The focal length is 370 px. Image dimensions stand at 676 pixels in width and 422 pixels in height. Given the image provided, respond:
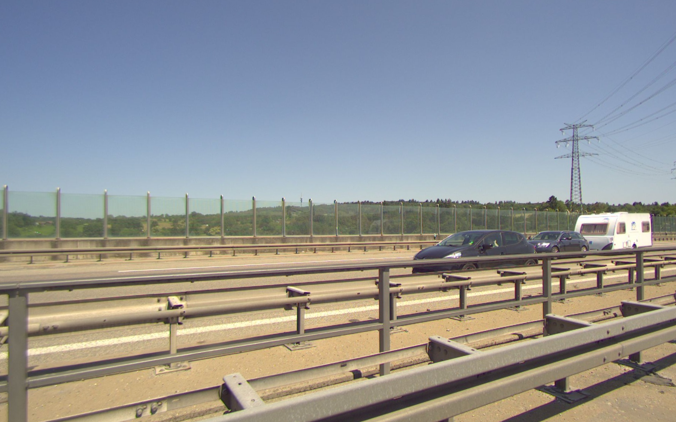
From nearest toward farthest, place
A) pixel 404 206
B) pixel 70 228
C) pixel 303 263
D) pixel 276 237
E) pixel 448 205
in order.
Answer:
pixel 303 263 → pixel 70 228 → pixel 276 237 → pixel 404 206 → pixel 448 205

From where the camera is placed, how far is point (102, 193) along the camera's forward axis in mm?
19724

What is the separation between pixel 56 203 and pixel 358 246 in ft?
59.0

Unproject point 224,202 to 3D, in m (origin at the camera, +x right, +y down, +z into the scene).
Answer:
(-6.98, -0.50, 22.79)

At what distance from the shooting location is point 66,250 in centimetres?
1779

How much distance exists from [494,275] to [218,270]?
1040 cm

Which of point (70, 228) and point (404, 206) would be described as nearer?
point (70, 228)

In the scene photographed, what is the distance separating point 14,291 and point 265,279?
5925 millimetres

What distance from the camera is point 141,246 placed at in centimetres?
1938

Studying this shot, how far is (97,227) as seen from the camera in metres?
19.7

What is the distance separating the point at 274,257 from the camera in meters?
20.0

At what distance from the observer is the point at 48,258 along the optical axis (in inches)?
714

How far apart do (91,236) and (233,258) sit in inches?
288

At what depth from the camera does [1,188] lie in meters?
17.7

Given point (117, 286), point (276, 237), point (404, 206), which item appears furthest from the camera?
point (404, 206)

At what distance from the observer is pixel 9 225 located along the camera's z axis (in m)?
17.9

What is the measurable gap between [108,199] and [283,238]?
32.9 ft

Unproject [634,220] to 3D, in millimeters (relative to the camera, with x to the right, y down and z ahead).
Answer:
(18554, 553, 22727)

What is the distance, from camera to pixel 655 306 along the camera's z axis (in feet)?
19.4

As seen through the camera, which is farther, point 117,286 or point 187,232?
point 187,232

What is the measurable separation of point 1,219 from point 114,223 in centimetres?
454

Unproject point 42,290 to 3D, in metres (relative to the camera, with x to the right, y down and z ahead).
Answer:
(-7.28, 1.90, 9.21)
